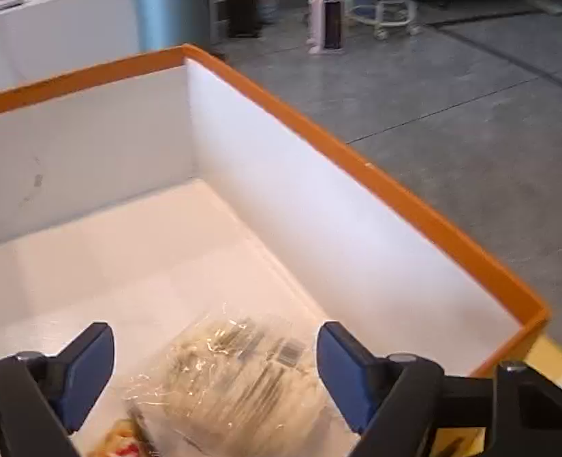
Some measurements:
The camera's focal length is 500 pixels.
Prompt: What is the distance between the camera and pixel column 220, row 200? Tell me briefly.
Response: The depth of pixel column 220, row 200 is 15.2 in.

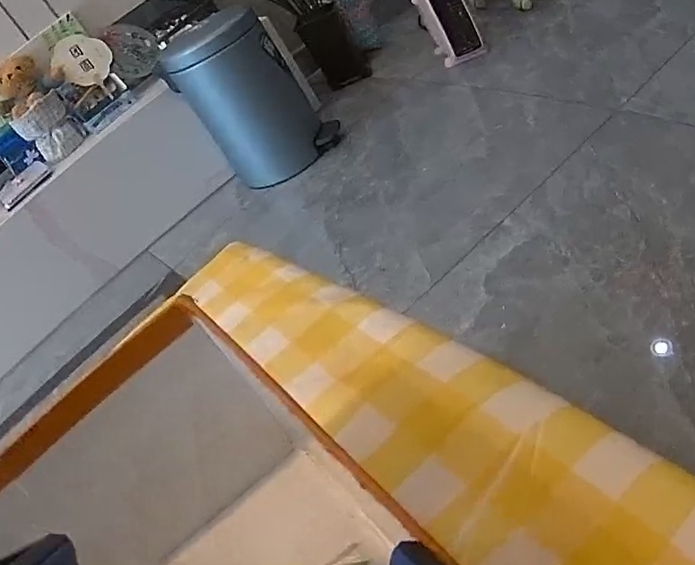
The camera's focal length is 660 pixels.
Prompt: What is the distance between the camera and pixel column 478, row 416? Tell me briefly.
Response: The depth of pixel column 478, row 416 is 12.5 in.

